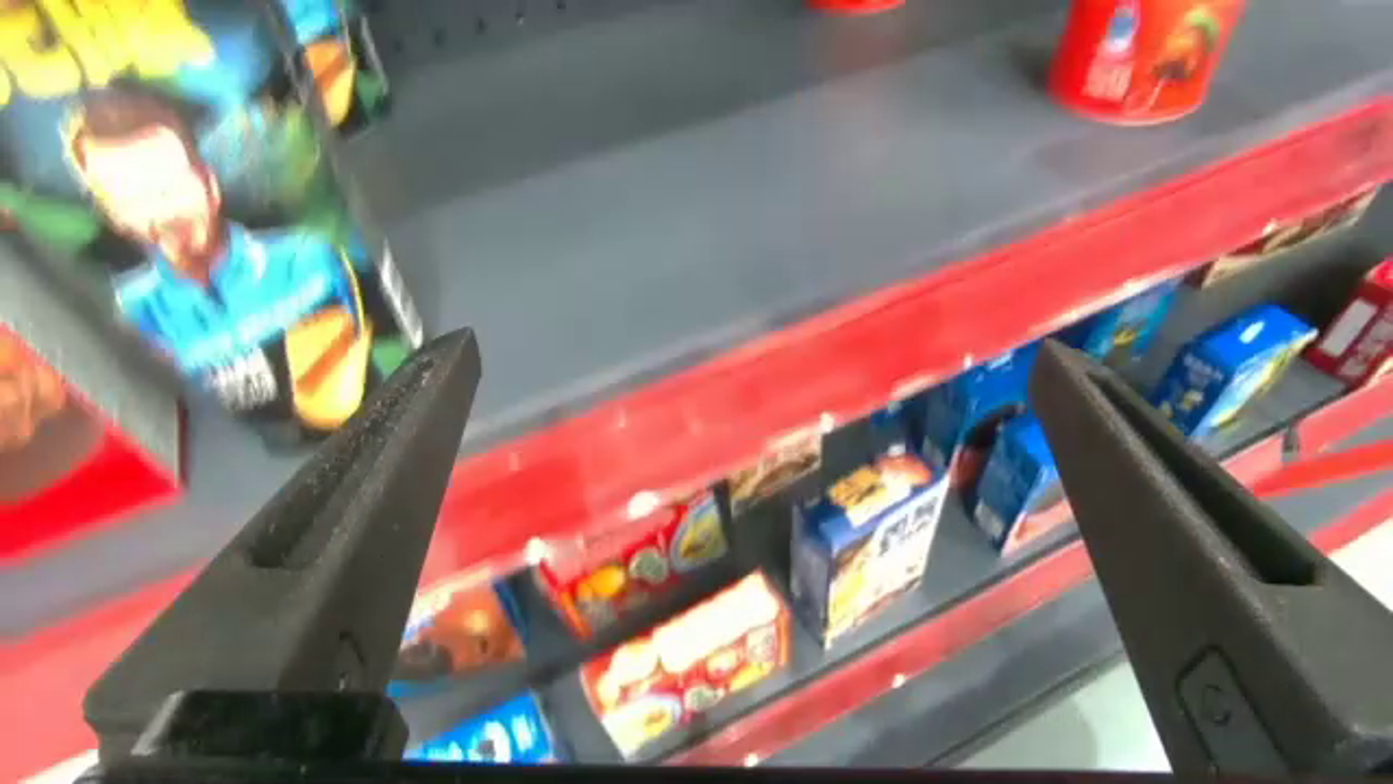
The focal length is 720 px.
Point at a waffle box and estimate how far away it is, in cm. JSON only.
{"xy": [177, 188], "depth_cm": 16.2}
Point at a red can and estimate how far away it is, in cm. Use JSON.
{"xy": [1139, 53], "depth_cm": 29.8}
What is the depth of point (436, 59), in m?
0.397
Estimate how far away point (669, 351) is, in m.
0.240
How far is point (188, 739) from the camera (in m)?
0.061
